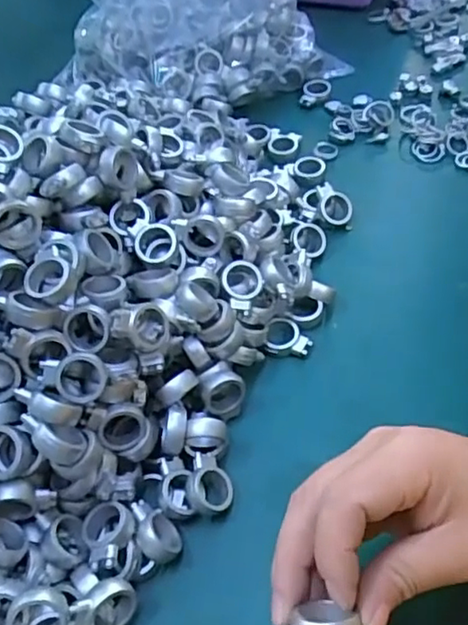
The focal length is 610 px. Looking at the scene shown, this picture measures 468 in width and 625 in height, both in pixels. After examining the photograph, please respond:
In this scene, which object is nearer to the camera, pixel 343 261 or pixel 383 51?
pixel 343 261

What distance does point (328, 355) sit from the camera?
0.393 meters

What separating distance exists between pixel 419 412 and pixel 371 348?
0.176 feet

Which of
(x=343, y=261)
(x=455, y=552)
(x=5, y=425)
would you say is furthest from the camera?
(x=343, y=261)

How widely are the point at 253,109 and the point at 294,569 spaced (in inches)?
16.53

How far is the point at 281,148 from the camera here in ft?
1.691

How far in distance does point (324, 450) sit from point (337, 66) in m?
0.387

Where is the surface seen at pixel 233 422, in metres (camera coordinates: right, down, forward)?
(0.000, 0.067, 0.368)

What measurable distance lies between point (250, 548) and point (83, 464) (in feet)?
0.331

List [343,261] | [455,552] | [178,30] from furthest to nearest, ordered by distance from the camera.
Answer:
[178,30] → [343,261] → [455,552]

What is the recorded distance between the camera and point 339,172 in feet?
1.646

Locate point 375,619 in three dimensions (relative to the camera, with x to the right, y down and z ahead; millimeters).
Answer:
(54, 117, 229)

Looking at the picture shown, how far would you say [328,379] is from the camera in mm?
381

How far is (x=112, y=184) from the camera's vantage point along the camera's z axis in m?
0.369

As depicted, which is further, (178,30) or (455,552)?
(178,30)

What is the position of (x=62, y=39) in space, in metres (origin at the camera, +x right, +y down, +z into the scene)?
(-0.193, -0.308, 0.696)

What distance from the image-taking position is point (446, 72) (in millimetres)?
559

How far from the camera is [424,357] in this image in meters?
0.392

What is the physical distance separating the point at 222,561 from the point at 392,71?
458mm

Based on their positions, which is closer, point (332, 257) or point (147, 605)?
point (147, 605)

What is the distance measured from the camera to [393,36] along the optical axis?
0.606m

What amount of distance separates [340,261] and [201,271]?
0.121 m

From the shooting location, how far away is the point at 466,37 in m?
0.577
